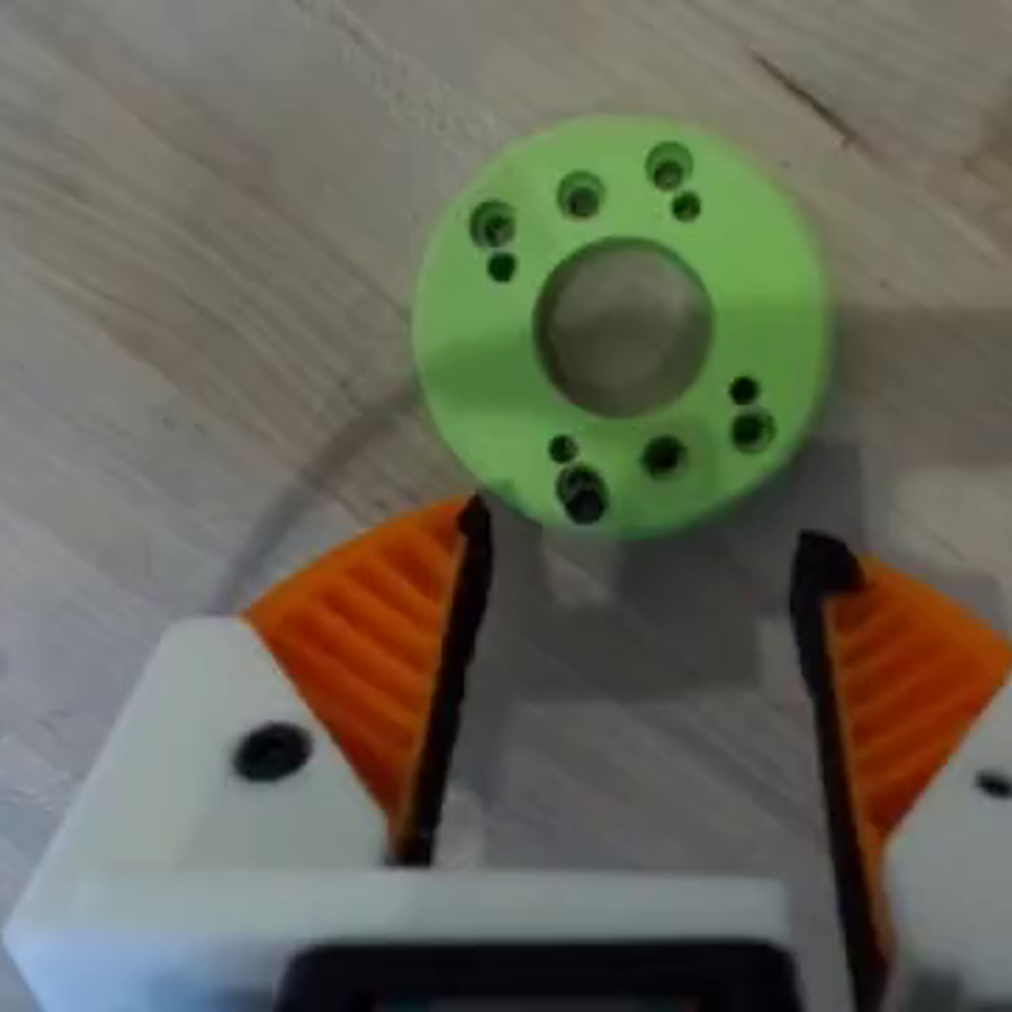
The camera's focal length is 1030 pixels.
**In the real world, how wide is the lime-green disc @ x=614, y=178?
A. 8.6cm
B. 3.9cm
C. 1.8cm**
A

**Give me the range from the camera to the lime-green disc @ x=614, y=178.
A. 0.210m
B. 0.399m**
A

